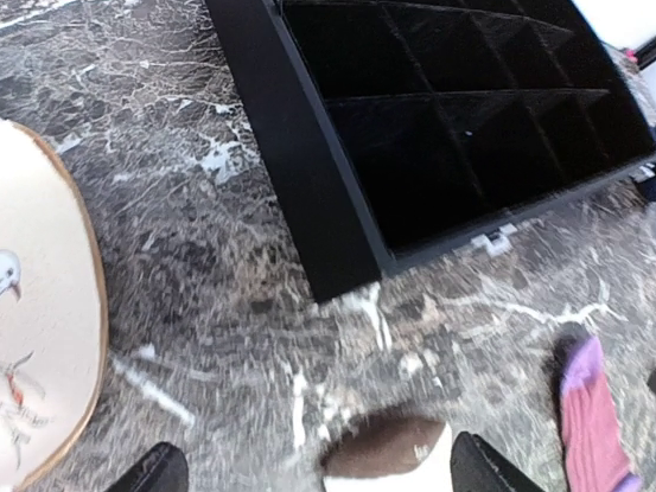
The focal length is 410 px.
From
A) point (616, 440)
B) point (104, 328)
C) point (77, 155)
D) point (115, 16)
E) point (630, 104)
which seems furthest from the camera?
point (630, 104)

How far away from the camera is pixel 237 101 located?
0.235 meters

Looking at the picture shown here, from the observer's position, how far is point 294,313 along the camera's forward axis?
0.212m

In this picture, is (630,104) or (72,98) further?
(630,104)

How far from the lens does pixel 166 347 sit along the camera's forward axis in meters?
0.184

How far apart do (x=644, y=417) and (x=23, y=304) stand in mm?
503

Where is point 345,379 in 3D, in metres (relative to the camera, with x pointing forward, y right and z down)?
(0.211, 0.010, 0.072)

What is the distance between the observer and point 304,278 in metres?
0.219

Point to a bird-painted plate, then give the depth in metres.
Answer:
[12, 304], 0.152 metres

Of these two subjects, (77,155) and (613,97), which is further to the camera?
(613,97)

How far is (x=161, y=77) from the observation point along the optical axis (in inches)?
8.75

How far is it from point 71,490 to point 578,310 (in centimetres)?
36.7

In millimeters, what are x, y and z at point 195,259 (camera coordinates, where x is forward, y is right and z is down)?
(201, -68, 7)

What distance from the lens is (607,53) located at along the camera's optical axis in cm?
30.4

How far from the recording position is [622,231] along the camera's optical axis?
34.9 cm

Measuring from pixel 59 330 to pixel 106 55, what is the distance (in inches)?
6.76

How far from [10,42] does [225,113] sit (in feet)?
0.548

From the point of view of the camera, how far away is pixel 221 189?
21.7cm
